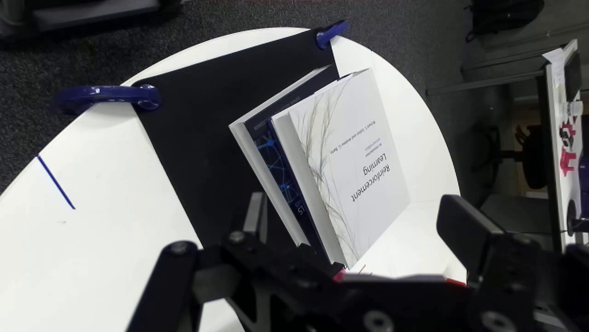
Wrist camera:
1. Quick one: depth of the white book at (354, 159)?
44.2 centimetres
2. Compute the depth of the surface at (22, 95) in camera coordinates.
86.3 centimetres
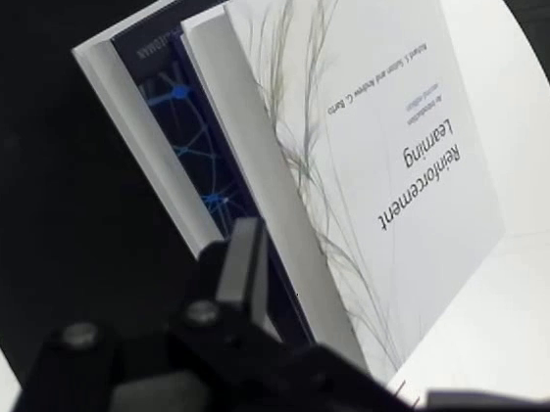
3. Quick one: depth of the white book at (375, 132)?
38.7 centimetres
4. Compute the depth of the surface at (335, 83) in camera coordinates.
36.3 centimetres
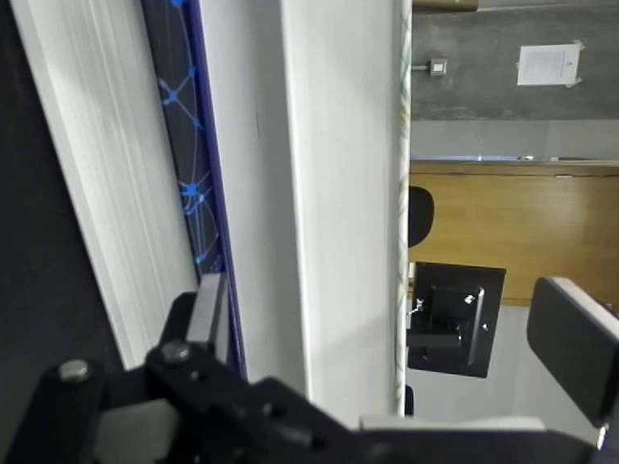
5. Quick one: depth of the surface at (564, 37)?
313.4 centimetres
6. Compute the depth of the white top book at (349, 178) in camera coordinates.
18.3 centimetres
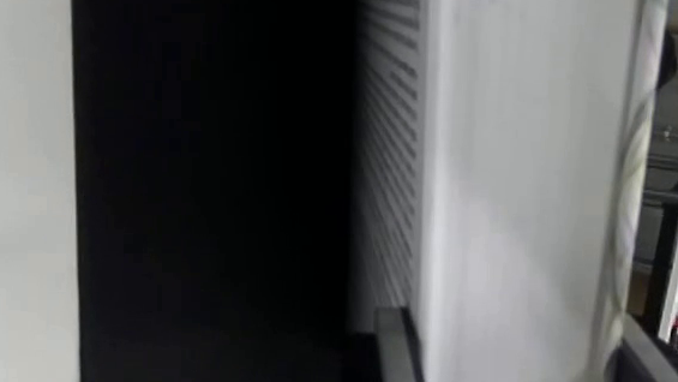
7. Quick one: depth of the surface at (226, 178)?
25.5 centimetres
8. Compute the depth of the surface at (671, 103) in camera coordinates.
330.7 centimetres
